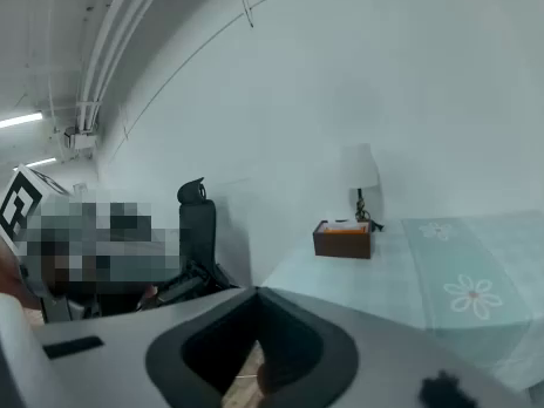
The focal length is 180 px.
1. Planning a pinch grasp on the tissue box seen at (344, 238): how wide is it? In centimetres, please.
Somewhere near 13.3cm.
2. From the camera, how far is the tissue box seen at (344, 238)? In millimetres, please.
Around 556mm.
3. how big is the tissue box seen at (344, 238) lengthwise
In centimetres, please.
Maybe 19.5cm.
